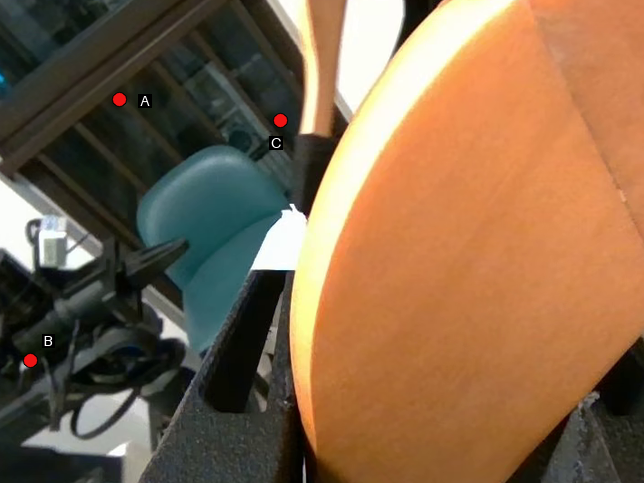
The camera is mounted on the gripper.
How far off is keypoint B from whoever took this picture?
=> 0.66 m
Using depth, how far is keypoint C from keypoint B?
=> 1.24 m
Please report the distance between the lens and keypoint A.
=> 1.61 m
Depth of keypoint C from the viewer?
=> 1.78 m
